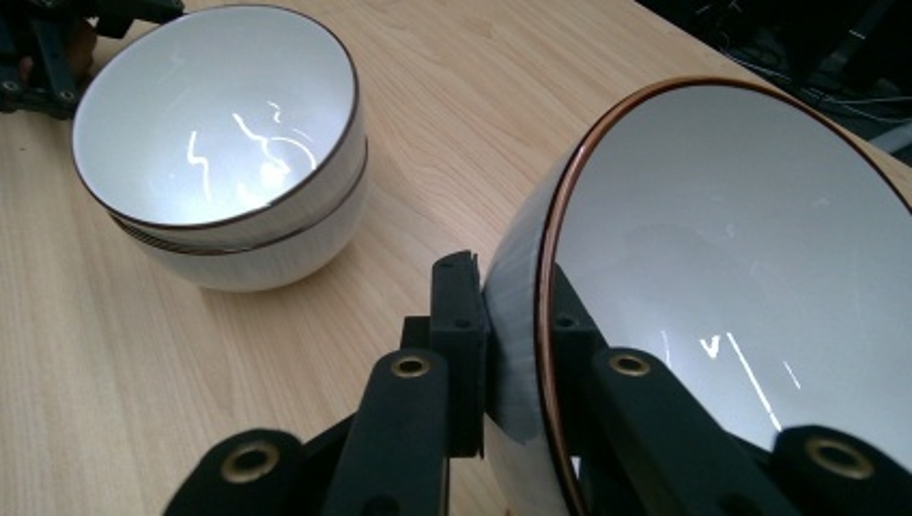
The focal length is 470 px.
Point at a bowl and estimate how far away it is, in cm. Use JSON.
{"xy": [233, 56], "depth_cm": 20.4}
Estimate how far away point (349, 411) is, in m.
0.209
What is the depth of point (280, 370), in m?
0.217
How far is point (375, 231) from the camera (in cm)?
27.2
